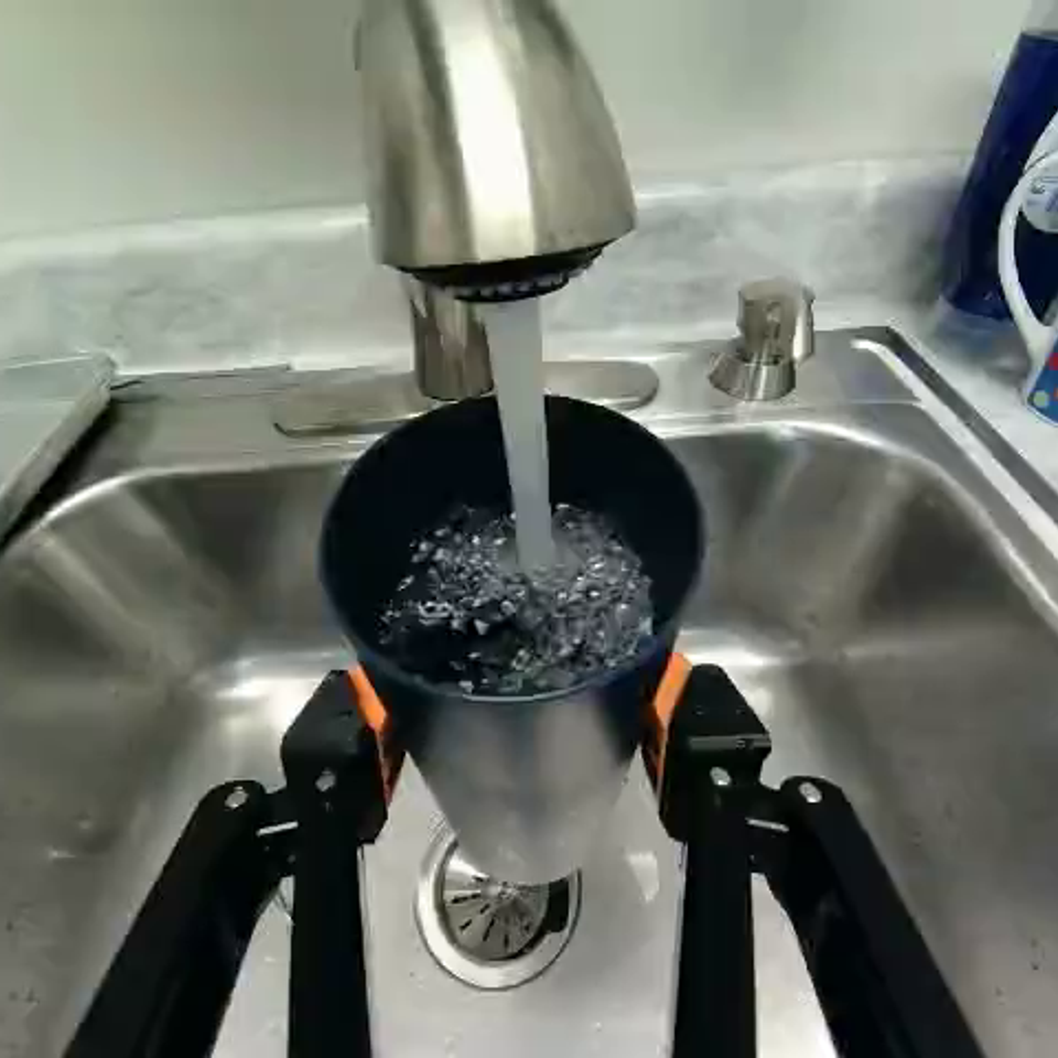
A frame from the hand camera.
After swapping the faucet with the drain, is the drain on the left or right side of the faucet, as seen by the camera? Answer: right
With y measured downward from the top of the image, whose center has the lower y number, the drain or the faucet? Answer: the faucet
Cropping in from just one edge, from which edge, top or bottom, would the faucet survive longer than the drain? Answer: bottom
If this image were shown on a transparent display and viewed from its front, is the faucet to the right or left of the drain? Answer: right
